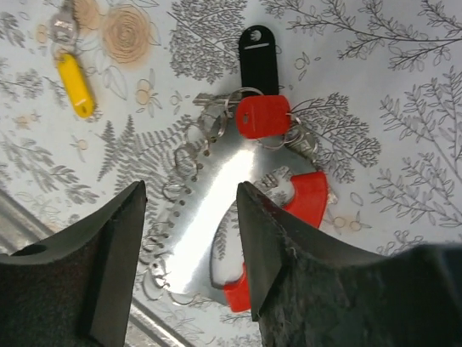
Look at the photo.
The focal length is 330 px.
Would a robot that believes the red tag at [262, 116] is further left than the plain silver key at [64, 31] in this view be mistaken?
[1] yes
[2] no
Answer: [1] yes
To give the yellow key at [72, 76] more sideways clearance from the red curved handle at [307, 204], which way should the yellow key at [72, 76] be slid in the image, right or left?
[1] right
[2] left
Answer: [2] left
If the robot exchanged the positions of the red tag at [262, 116] and the yellow key at [72, 76], would the yellow key at [72, 76] appear on the right or left of the red tag at [262, 116]?
[1] right
[2] left
Answer: [1] right
With pixel x increasing to the right, is the image centre's x minus the red curved handle at [307, 204]'s x-coordinate negative or positive?
[1] positive
[2] negative
Answer: [2] negative
Does the plain silver key at [64, 31] appear somewhere other than right of the photo's centre?
[1] yes
[2] no
Answer: [1] yes
